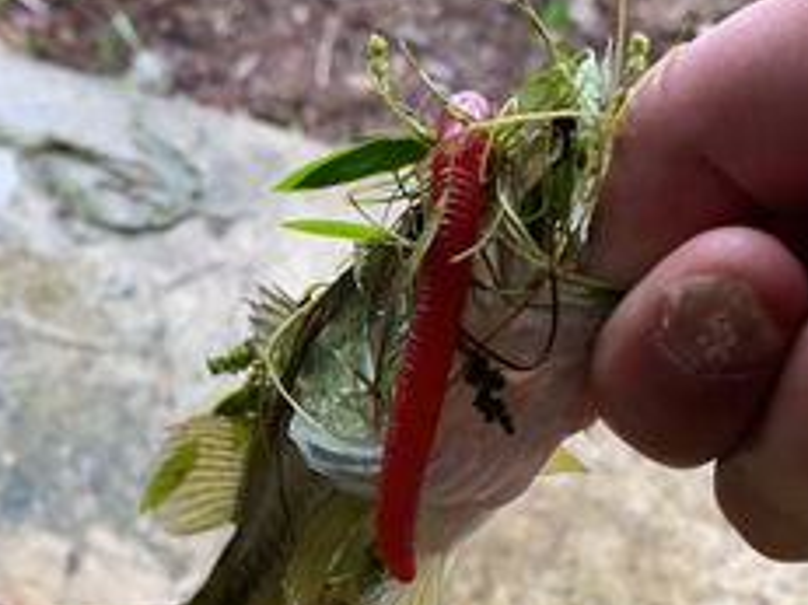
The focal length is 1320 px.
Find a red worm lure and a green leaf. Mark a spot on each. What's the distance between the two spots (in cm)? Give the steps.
Red worm lure: at (431, 330), depth ≈ 16.0 cm
Green leaf: at (358, 162), depth ≈ 16.8 cm
Offset in the image plane ≈ 2.4 cm
Depth offset = 16.8 − 16.0 = 0.8 cm
Distance = √(offset in the image plane² + depth offset²) = √(2.4² + 0.8²) = 2.5 cm
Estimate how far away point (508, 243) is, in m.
0.165
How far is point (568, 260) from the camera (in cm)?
17.0
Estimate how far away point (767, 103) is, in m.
0.160
